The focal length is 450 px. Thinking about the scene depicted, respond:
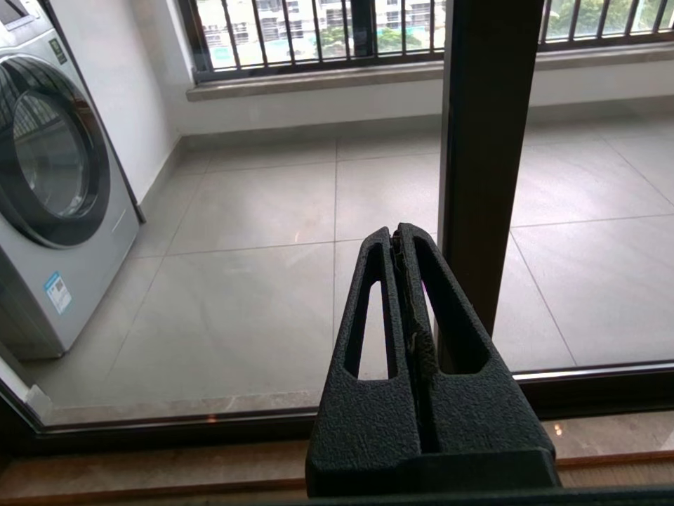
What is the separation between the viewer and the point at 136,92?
1699 millimetres

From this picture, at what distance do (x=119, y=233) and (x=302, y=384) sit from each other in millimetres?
794

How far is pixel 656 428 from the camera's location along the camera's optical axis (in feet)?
3.039

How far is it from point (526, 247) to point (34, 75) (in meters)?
1.422

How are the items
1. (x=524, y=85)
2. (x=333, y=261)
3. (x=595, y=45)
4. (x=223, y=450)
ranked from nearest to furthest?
(x=524, y=85) → (x=223, y=450) → (x=333, y=261) → (x=595, y=45)

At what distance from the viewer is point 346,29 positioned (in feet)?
6.492

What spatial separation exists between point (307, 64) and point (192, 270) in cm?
112.0

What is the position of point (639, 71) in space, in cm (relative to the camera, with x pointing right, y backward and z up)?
(130.6, -185.4, 78.4)

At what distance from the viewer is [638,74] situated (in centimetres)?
186.8

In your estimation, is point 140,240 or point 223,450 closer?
point 223,450

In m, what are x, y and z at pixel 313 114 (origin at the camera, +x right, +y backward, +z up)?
(-0.103, -1.994, 0.613)

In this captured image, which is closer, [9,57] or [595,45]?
[9,57]

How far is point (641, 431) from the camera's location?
3.036 ft

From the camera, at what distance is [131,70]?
1.681 meters

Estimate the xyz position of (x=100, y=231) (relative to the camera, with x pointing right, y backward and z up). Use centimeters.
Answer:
(-69.4, -134.4, 6.3)

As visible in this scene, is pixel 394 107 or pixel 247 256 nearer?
pixel 247 256

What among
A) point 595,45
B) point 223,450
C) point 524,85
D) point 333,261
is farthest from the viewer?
point 595,45

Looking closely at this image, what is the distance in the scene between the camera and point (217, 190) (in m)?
1.788

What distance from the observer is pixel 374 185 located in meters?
1.732

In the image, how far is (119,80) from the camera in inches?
62.45

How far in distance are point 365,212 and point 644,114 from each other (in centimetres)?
138.5

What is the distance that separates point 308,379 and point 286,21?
1574 millimetres

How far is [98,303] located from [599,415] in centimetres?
135.0
